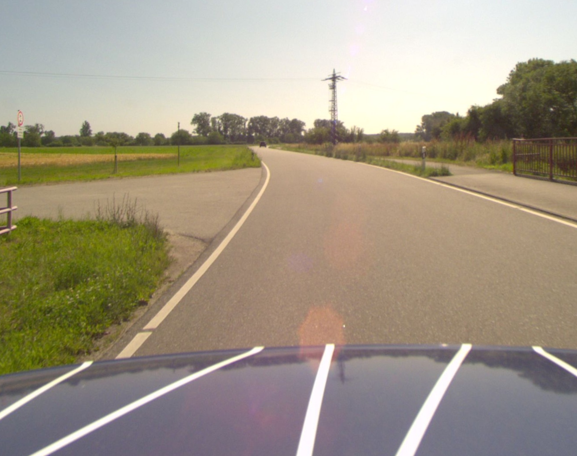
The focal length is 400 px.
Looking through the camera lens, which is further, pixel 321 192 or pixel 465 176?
pixel 465 176

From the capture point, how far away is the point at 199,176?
19449 mm

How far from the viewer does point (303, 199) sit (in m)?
11.1

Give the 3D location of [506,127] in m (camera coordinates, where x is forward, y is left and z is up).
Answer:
(58.75, -34.61, 15.38)

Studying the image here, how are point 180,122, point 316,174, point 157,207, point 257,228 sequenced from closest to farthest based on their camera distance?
point 257,228, point 157,207, point 316,174, point 180,122

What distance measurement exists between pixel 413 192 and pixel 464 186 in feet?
5.72

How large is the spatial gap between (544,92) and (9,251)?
209 feet

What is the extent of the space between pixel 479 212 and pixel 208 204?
688 centimetres

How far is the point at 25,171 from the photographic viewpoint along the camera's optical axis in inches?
1264

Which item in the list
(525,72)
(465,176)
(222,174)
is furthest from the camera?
(525,72)

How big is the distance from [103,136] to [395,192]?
20960mm

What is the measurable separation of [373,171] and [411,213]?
10.4 meters

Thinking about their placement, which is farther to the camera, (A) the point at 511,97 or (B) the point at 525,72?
(B) the point at 525,72

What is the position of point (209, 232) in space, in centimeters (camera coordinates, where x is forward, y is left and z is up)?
(810, 145, -3)

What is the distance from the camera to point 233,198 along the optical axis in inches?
475

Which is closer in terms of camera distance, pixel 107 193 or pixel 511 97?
pixel 107 193

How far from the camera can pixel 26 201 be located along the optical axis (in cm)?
1320

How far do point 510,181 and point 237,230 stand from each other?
9.12 m

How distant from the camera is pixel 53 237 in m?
8.25

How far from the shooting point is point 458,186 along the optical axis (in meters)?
11.6

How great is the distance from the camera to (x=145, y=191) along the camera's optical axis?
14.9 m

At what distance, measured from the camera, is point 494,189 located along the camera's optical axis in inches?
420

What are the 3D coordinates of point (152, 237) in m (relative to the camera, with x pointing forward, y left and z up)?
(6.93, 2.13, -0.10)
